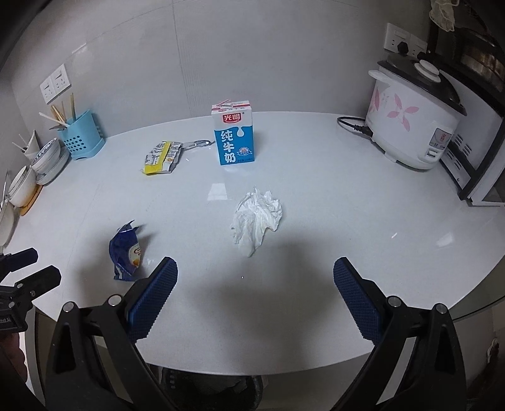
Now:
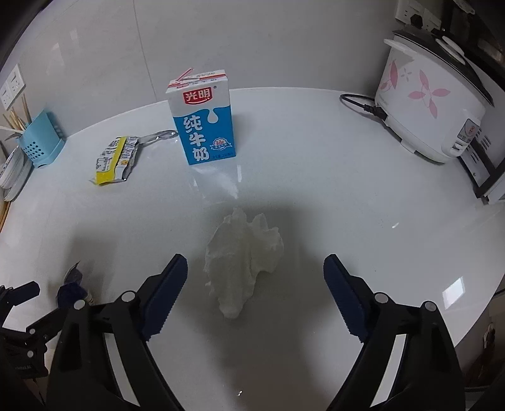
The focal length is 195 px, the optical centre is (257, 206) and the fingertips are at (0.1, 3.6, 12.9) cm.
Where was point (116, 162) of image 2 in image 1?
[164, 159]
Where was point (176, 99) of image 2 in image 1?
[218, 119]
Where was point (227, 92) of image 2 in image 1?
[251, 117]
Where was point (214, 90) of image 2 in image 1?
[242, 115]
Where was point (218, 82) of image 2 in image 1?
[245, 110]
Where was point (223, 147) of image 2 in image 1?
[246, 154]
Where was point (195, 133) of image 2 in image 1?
[228, 142]
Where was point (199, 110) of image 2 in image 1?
[232, 127]
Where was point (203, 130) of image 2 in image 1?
[233, 140]
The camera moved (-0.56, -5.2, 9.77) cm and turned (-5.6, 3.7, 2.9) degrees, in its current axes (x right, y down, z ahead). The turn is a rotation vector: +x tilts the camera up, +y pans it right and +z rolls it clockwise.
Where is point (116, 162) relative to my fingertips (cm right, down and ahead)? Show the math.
Same point in image 1: (164, 159)
Lens distortion: too large to triangulate
Estimated depth ≈ 22.9 cm
Right of the camera ≈ -20.8 cm
Down from the camera ≈ -6.5 cm
From the fingertips = (right, down, depth) − fingertips = (-20.8, -6.5, 22.9) − (0.1, 3.6, 12.9) = (-20.9, -10.1, 10.0) cm
Between the fingers? no
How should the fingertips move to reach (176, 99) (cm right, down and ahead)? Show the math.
Same point in image 1: (218, 119)
Lens distortion: too large to triangulate
Estimated depth ≈ 16.3 cm
Right of the camera ≈ -8.1 cm
Down from the camera ≈ -10.7 cm
From the fingertips = (right, down, depth) − fingertips = (-8.1, -10.7, 16.3) − (0.1, 3.6, 12.9) = (-8.2, -14.3, 3.4) cm
Between the fingers? no
